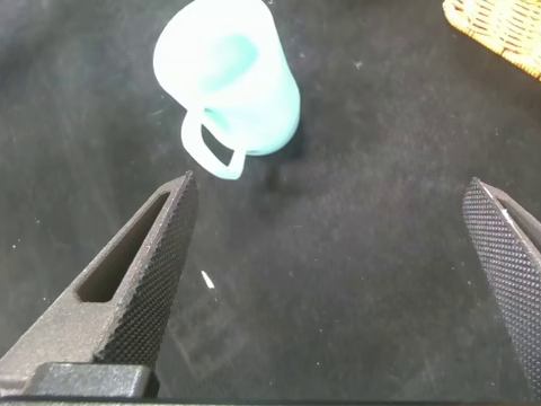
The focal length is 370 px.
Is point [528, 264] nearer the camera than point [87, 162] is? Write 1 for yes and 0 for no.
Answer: 1
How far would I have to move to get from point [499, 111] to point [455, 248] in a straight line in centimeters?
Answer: 10.3 cm
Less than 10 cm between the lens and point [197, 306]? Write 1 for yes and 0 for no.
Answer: 0
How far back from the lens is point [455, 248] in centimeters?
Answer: 22.6 cm
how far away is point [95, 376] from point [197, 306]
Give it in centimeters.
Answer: 21.5 cm
